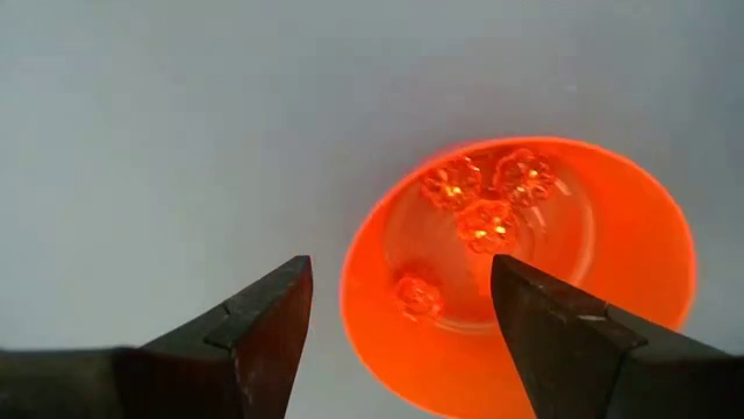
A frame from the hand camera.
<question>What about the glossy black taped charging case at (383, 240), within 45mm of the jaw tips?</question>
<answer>Not visible.</answer>
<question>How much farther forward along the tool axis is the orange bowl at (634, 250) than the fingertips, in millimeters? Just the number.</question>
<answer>30</answer>
